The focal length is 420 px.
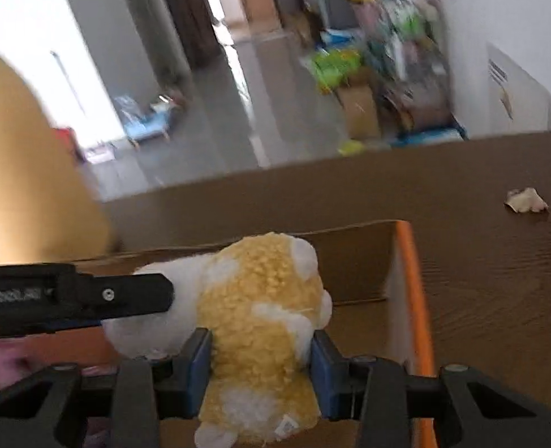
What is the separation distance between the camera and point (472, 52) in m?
1.284

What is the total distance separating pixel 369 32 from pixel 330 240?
230.4 centimetres

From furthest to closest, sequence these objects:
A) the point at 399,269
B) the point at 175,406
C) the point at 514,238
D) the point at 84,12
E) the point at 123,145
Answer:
the point at 123,145 > the point at 84,12 > the point at 514,238 > the point at 399,269 > the point at 175,406

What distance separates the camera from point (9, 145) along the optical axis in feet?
1.002

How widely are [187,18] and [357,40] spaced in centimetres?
200.0

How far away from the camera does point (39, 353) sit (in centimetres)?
27.4

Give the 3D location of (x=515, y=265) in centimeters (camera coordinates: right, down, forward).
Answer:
(17.7, 2.9, 27.3)

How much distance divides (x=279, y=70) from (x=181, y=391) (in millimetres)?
3395

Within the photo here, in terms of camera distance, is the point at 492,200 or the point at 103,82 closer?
the point at 492,200

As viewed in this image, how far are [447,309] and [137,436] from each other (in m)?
0.247

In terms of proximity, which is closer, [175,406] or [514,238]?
[175,406]

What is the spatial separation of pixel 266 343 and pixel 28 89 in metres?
0.345

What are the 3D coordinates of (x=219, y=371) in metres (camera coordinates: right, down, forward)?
(-0.017, 0.046, 0.126)

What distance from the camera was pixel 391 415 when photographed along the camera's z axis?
0.069m

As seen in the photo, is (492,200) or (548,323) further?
(492,200)

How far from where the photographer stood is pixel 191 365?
9.8 cm

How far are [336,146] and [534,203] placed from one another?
1.772 meters

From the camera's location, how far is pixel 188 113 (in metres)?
2.985

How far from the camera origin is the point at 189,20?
3657 mm

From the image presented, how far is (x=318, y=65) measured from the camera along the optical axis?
241.7 cm

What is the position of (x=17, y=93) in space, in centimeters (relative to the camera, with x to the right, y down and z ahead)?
(-22.9, -11.9, 31.3)

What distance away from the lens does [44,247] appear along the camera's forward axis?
34.7 cm

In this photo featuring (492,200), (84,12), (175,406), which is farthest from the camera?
(84,12)
